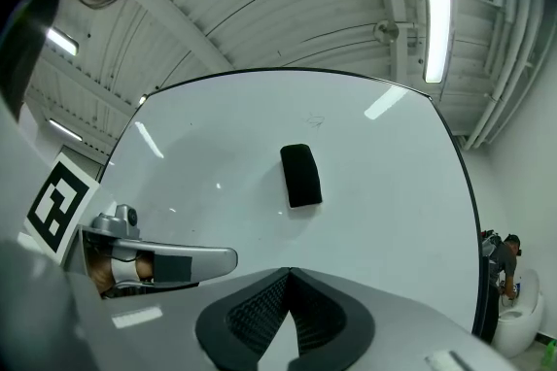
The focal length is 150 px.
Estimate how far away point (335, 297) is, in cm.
6.9
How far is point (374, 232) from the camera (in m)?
0.23
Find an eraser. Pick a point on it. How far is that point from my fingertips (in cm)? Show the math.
Where the fingertips would meet: at (284, 271), depth ≈ 10.7 cm
Eraser: at (300, 175), depth ≈ 23.7 cm
Ahead = object depth - fingertip depth = 23.7 - 10.7 = 13.0 cm
Right of the fingertips ≈ 1.8 cm
Down from the fingertips ≈ -9.7 cm
Straight-line distance = sqrt(ahead^2 + right^2 + down^2) = sqrt(13.0^2 + 1.8^2 + (-9.7)^2) = 16.3 cm
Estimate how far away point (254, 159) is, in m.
0.27
